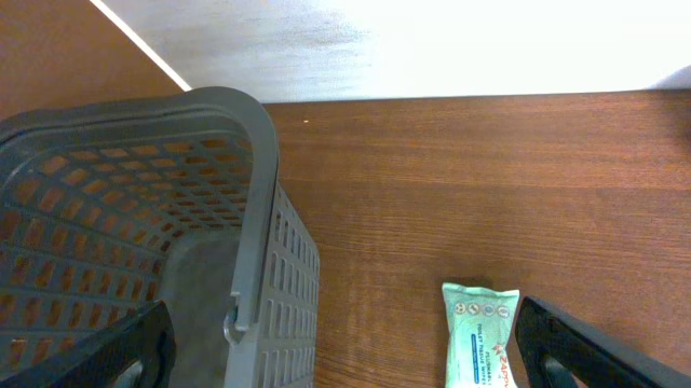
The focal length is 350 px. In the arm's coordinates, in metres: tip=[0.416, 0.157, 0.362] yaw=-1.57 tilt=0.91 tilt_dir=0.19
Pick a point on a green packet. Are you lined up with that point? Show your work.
Green packet: at (481, 307)
Going straight down, the gripper lands at: (417, 347)
Offset right in the image ≈ 0.076 m
Offset up in the image ≈ 0.041 m
Image right, in the arm's axes = (cos(yaw), sin(yaw)) = (cos(-1.57), sin(-1.57)) = (0.001, -1.000)
Image up, in the arm's axes = (-sin(yaw), cos(yaw)) = (1.000, 0.001)
Move = offset right * image right + offset up * image up = 0.076 * (0.001, -1.000) + 0.041 * (1.000, 0.001) = (0.041, -0.076) m
New position = tip + move = (0.416, 0.157) + (0.041, -0.076) = (0.457, 0.081) m
Distance to move = sqrt(0.041^2 + (-0.076)^2) = 0.086 m
Lined up (within 0.02 m)? 0.086 >= 0.02, so no
